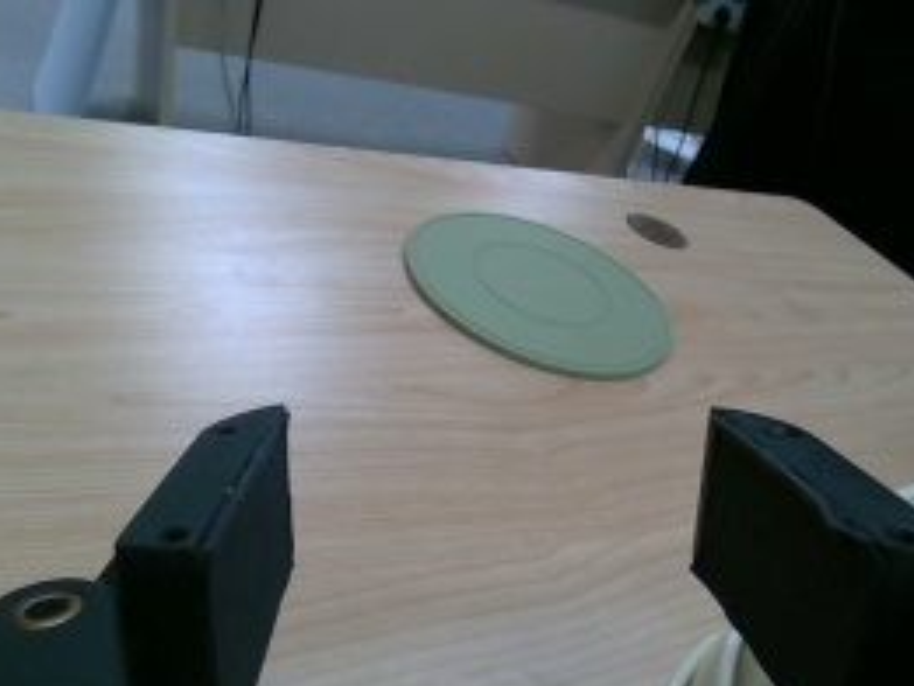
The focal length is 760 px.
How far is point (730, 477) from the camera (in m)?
0.095
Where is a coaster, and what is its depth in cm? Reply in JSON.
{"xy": [516, 281], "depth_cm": 42.9}
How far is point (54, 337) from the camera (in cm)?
29.7
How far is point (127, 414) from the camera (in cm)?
27.8
